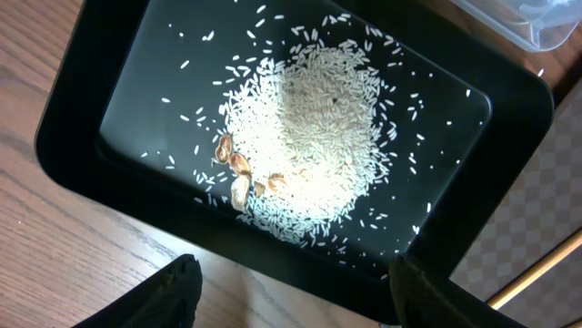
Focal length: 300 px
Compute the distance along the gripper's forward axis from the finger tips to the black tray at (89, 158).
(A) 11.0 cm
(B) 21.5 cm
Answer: A
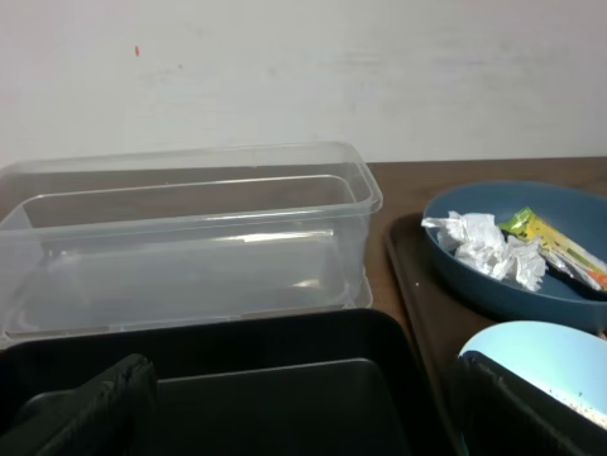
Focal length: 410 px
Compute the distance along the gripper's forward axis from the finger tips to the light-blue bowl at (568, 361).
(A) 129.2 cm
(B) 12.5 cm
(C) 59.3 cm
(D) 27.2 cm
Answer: B
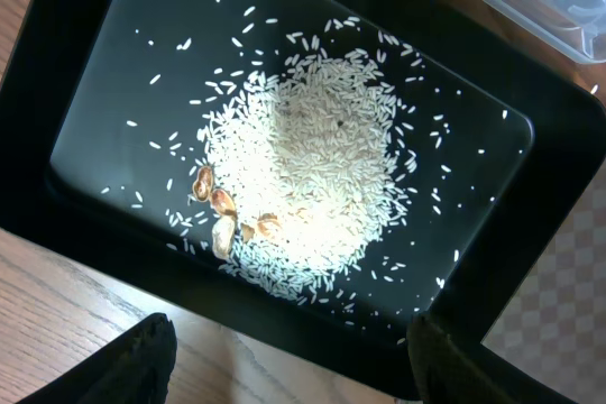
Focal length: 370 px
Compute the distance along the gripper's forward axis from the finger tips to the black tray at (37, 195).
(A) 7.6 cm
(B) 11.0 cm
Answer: B
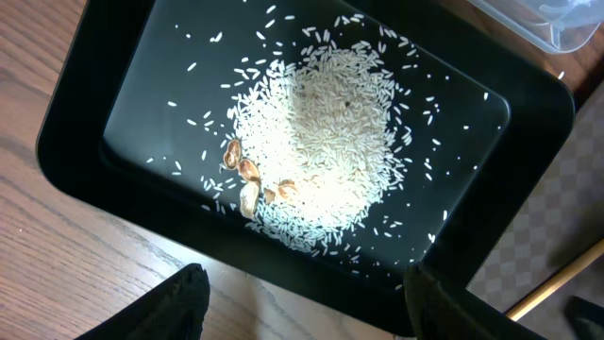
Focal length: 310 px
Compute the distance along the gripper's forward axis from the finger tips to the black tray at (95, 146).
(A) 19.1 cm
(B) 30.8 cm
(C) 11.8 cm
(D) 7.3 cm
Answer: C
